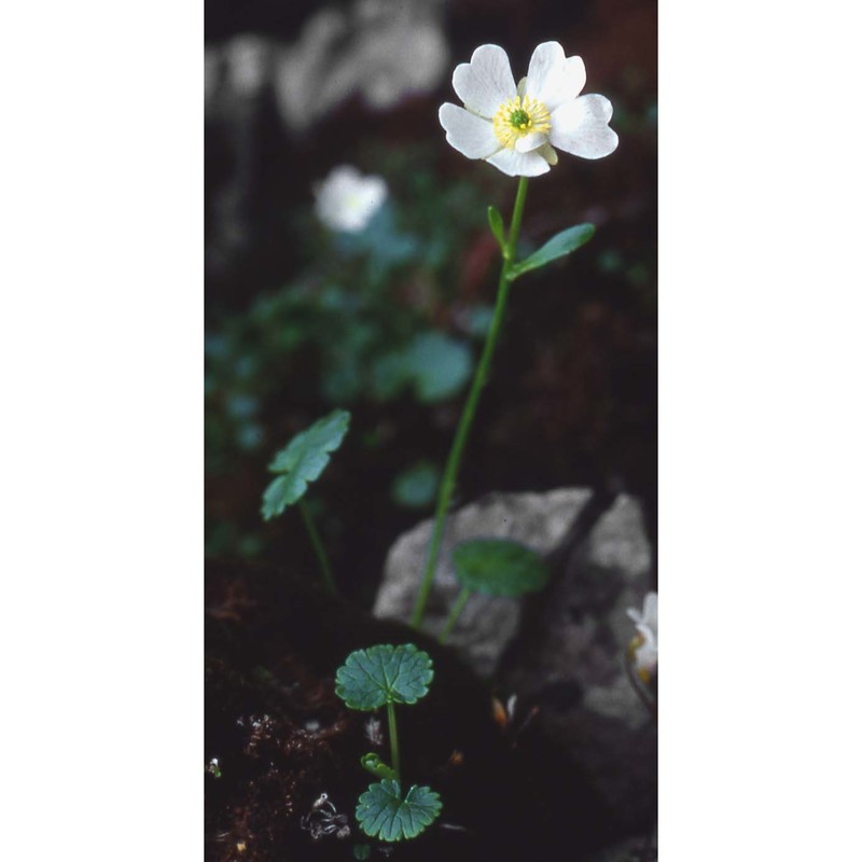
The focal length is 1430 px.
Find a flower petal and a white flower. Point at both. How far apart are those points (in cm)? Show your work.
Flower petal: pixel (485, 80), depth ~ 18.5 cm
White flower: pixel (526, 111), depth ~ 18.4 cm
Gap across the image ~ 0.7 cm
Depth gap = 18.5 - 18.4 = 0.1 cm
Total distance = sqrt(gap across the image**2 + depth gap**2) = sqrt(0.7**2 + 0.1**2) = 0.7 cm
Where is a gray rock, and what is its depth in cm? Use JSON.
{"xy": [460, 527], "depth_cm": 24.4}
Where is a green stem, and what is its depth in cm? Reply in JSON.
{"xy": [469, 409], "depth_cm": 21.0}
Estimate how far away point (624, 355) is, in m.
0.274
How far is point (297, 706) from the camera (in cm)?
19.1
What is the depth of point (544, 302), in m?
0.285
